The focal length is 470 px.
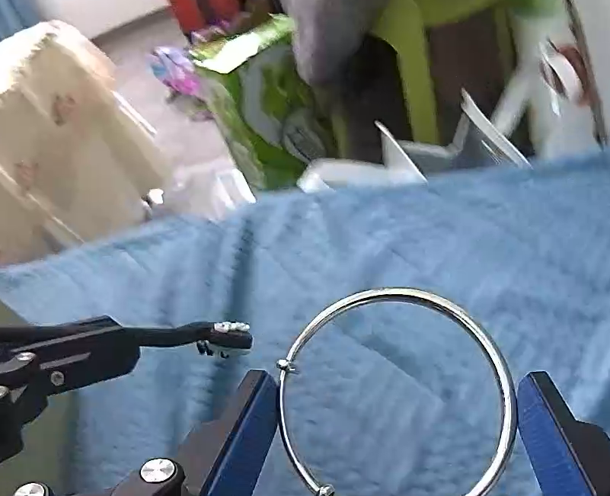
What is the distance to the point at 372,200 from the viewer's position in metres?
0.35

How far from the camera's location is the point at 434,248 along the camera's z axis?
31.4 cm

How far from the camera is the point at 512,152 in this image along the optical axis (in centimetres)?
50.8

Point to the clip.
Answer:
(228, 335)

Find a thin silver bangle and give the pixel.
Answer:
(396, 298)

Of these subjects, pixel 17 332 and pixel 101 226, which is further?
pixel 101 226

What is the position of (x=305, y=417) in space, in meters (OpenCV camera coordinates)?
(-0.002, 0.100, 0.266)

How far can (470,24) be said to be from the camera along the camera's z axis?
0.60 meters

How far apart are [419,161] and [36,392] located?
51.9 cm

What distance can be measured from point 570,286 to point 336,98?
2.056 feet

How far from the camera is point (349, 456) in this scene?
0.24 metres

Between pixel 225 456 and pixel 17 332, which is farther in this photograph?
pixel 17 332

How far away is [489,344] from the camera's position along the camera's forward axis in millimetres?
130

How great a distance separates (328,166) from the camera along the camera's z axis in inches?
18.83

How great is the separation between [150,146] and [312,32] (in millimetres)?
454

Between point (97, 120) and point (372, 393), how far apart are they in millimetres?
775

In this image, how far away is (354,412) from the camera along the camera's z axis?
0.852 feet

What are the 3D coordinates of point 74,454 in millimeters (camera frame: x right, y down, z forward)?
(-181, 150, 298)

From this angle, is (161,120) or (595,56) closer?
(595,56)
